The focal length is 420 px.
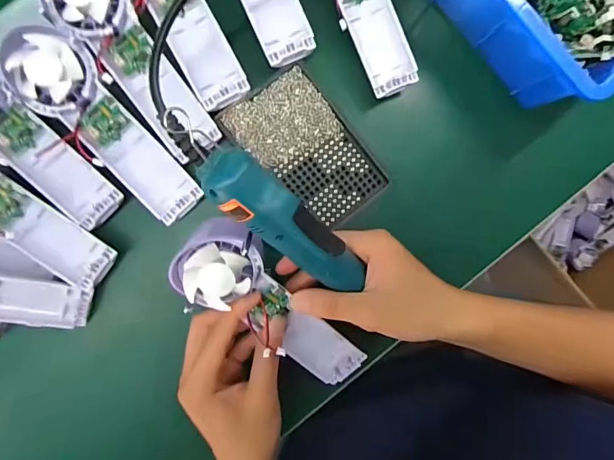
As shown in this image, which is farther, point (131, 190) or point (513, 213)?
point (513, 213)

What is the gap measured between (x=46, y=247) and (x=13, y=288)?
0.040m

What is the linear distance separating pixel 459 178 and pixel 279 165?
195mm

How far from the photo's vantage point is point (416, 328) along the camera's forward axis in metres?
0.327

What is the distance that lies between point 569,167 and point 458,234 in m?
0.119

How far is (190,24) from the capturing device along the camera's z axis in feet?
1.107

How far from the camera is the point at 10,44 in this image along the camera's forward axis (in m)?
0.305

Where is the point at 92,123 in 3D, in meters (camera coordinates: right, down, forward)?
(-0.169, -0.083, 0.327)

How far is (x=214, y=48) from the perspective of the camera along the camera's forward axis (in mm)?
335

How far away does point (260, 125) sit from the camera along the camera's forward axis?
35.0 cm

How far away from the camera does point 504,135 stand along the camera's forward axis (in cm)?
40.7

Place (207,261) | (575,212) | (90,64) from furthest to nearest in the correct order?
(575,212) > (90,64) > (207,261)

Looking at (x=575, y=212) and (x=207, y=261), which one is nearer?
(x=207, y=261)

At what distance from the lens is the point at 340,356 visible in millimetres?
360

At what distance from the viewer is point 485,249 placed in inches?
16.65

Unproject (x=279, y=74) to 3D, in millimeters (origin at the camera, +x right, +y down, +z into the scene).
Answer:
(-23, -130, 348)

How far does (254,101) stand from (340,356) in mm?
230

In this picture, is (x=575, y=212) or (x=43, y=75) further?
(x=575, y=212)

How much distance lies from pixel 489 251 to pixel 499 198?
0.177 feet

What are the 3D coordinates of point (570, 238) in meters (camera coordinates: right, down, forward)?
(0.637, 0.020, 1.008)

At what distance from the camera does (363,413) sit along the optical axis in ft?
1.471

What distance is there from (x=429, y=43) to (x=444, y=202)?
6.19 inches

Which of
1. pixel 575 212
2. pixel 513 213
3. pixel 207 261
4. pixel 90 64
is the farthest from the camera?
pixel 575 212
